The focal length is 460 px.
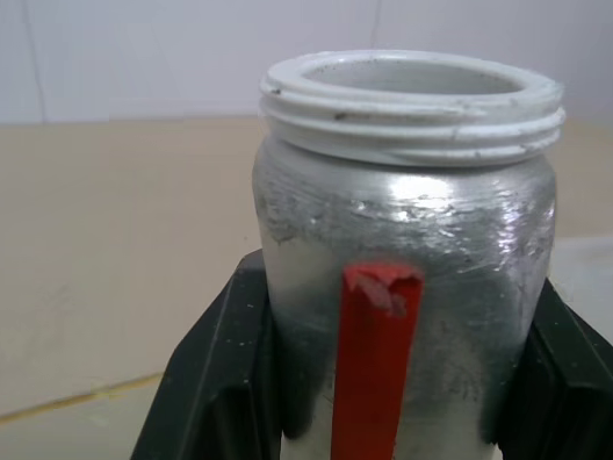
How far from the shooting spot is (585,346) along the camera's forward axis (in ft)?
0.201

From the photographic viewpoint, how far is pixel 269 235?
0.209 ft

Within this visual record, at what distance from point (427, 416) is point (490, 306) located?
1.9cm

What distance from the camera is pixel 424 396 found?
62 mm

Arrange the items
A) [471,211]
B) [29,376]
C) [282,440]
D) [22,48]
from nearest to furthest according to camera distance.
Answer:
1. [471,211]
2. [282,440]
3. [29,376]
4. [22,48]

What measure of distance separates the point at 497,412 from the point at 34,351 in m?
0.202

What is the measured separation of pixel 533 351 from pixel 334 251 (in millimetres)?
32

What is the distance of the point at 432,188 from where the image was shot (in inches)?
2.15

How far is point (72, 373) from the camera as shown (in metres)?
0.193

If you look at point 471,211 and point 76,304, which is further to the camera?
point 76,304

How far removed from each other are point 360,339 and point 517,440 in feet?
0.102

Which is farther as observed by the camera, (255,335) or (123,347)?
(123,347)

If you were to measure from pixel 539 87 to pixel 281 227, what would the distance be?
3.9cm

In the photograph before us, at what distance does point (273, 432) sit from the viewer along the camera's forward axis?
68 millimetres

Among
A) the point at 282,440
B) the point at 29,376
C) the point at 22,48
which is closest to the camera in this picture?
the point at 282,440

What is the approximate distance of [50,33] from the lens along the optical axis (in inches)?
18.56

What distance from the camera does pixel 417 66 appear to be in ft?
0.256

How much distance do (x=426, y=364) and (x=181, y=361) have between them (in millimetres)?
33

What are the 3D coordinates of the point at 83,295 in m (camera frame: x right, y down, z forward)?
(-0.114, 0.034, 0.240)

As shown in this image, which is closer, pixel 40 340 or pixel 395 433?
pixel 395 433

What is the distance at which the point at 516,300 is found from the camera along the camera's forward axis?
0.192 feet

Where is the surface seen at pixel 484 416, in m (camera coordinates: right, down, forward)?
(0.027, 0.028, 0.066)

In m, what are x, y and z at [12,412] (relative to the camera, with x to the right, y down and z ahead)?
(-0.110, 0.069, 0.176)
